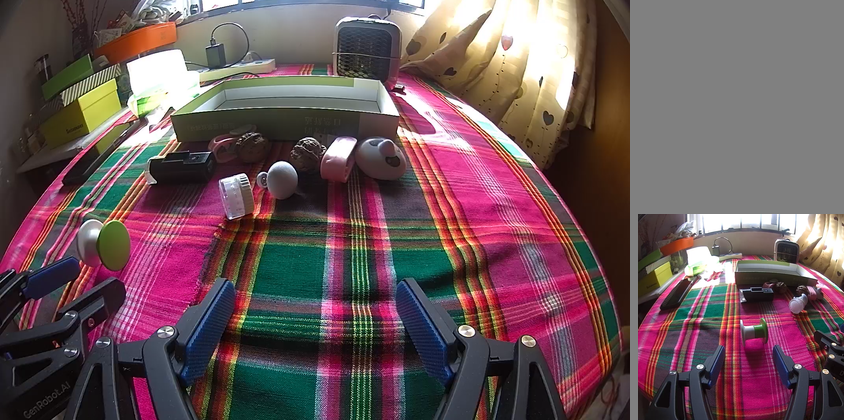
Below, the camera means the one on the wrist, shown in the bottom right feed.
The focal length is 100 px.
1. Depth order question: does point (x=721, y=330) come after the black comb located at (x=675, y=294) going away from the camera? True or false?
false
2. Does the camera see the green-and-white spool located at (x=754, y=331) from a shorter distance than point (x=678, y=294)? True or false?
true
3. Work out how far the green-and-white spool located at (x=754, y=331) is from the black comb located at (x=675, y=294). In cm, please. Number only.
25
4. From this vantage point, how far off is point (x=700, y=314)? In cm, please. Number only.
18
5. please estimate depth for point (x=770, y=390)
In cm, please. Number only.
8
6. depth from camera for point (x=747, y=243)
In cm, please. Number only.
58
